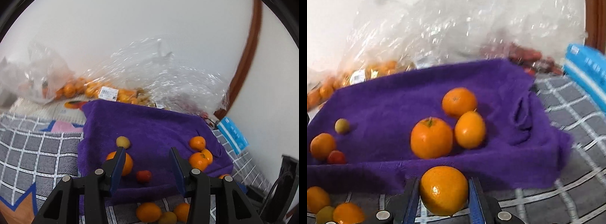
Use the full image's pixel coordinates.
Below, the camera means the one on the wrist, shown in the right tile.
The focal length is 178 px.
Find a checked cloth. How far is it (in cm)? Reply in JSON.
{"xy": [585, 200], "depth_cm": 11.0}
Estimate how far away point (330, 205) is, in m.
0.151
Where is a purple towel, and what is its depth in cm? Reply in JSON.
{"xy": [394, 102], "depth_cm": 28.4}
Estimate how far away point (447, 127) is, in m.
0.170
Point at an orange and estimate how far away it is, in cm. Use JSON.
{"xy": [443, 190], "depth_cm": 9.9}
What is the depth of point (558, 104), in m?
0.213
